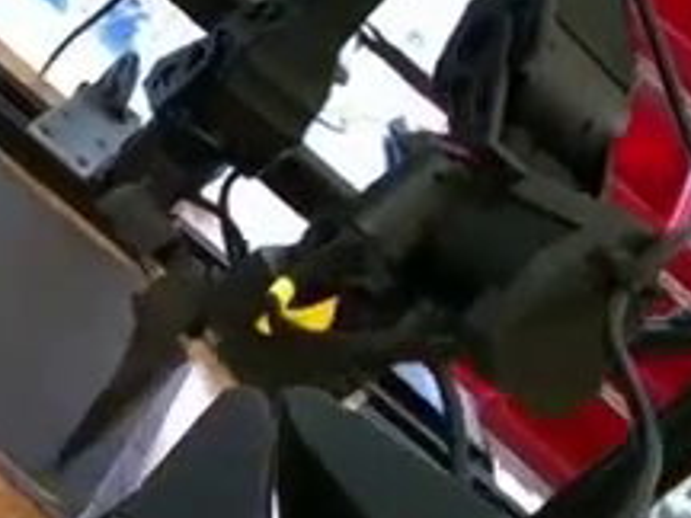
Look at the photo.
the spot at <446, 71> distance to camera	43.9 cm
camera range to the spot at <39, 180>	61.8 cm
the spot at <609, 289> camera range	38.7 cm
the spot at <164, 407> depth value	50.9 cm
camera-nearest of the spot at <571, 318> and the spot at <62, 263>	The spot at <571, 318>
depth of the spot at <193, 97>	61.2 cm
